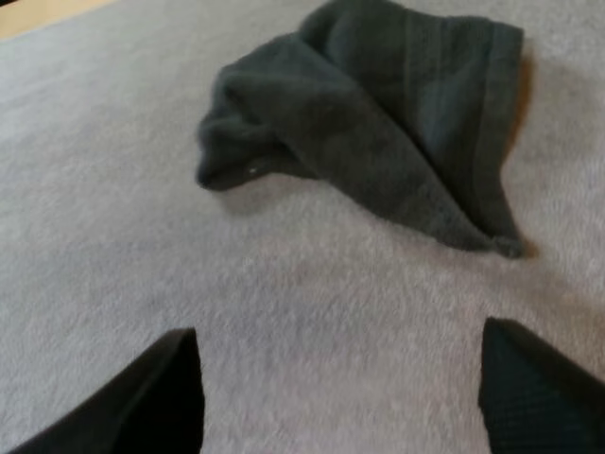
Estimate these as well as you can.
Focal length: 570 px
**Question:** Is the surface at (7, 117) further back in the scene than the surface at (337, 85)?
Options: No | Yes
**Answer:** Yes

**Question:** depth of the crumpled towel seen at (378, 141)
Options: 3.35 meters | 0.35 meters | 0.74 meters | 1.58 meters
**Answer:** 0.35 meters

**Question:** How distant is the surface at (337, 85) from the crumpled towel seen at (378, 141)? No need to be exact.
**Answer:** 0.05 meters.

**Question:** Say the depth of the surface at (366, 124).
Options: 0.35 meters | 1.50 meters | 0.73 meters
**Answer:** 0.35 meters

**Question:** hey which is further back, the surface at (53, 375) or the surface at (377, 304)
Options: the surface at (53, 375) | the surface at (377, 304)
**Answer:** the surface at (53, 375)

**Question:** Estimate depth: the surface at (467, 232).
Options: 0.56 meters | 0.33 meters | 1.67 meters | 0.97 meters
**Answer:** 0.33 meters

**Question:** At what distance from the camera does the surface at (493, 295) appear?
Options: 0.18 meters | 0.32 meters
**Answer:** 0.32 meters

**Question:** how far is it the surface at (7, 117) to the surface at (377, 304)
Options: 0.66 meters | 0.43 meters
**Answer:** 0.43 meters

